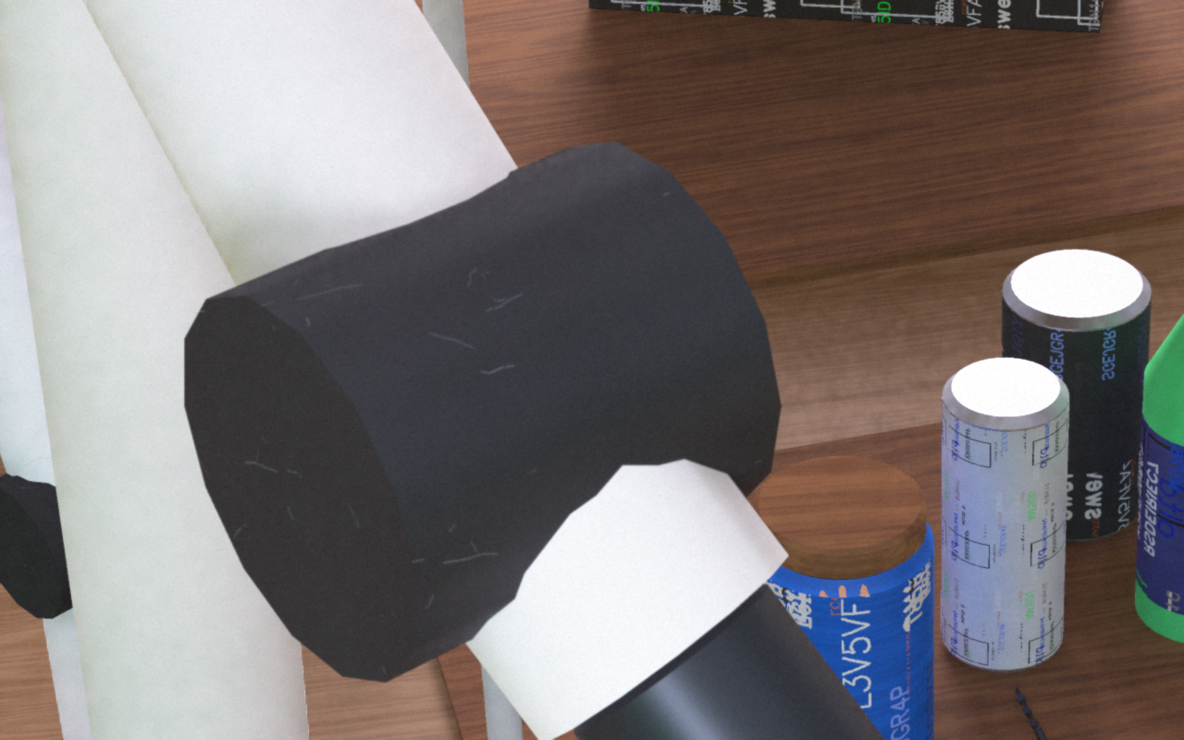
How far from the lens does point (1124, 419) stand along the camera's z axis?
1.517 m

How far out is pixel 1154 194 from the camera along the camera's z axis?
1244 mm

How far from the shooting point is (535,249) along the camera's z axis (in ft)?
2.464

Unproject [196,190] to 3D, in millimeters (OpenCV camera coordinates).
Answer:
(-95, -43, 813)

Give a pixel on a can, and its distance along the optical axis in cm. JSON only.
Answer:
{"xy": [1004, 513], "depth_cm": 142.3}

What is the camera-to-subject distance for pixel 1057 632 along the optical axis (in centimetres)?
147.2

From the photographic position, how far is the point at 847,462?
1376mm

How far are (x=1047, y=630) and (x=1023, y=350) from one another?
0.421 feet

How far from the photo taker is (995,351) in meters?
1.705

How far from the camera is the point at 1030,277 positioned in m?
1.516

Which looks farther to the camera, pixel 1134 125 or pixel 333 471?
pixel 1134 125

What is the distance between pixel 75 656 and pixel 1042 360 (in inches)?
17.65

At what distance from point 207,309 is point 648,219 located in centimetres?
10.1

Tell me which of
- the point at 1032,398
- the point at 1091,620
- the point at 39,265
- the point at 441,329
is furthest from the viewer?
the point at 1091,620

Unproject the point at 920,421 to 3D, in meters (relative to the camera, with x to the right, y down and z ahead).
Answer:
(0.161, 0.025, 1.655)

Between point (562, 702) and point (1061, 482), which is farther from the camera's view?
point (1061, 482)

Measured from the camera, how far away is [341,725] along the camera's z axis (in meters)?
1.478

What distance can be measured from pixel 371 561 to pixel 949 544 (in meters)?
0.742
